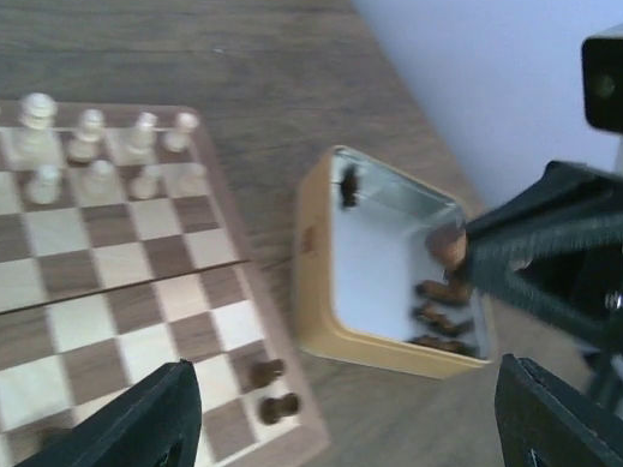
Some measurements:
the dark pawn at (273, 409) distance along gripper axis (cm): 14.6
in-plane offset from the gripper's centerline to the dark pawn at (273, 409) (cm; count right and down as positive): (-4.7, +16.4)
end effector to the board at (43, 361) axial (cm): 12.1
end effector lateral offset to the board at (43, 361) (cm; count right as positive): -16.2
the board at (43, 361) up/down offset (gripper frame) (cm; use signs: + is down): +10.3
